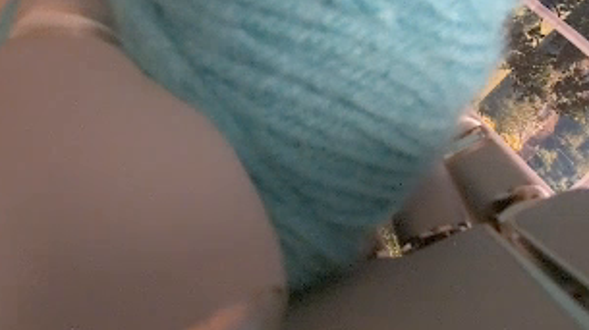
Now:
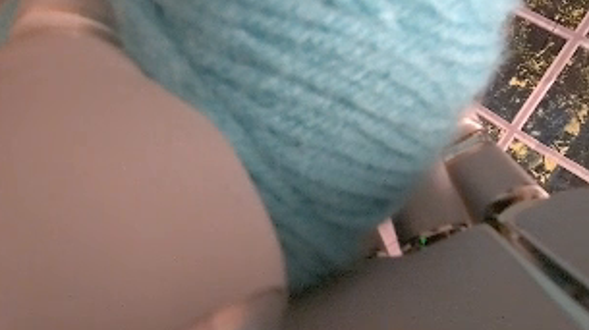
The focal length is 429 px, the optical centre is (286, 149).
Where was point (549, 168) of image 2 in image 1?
[544, 33]
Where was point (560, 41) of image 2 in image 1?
out of view
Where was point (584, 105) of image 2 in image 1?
out of view
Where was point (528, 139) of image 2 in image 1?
out of view
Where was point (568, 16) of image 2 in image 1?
out of view
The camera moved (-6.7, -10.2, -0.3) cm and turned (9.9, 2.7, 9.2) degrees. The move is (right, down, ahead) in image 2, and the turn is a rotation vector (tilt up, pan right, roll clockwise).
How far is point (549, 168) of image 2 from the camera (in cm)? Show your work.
Same point in image 1: (544, 33)
Lens distortion: small, but non-square pixels can throw off triangulation
Depth by eye ≈ 53.2 cm
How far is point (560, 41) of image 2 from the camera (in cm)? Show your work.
Same point in image 1: out of view, so can't triangulate
Depth by eye ≈ 54.7 cm
